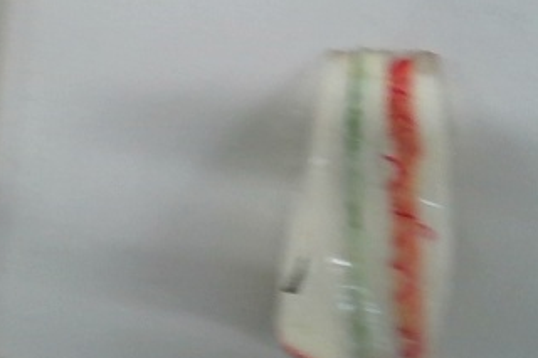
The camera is 29.8 cm above the table.
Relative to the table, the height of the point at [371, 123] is 8.9 cm.
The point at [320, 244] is 8.5 cm above the table.
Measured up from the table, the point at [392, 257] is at 9.2 cm.
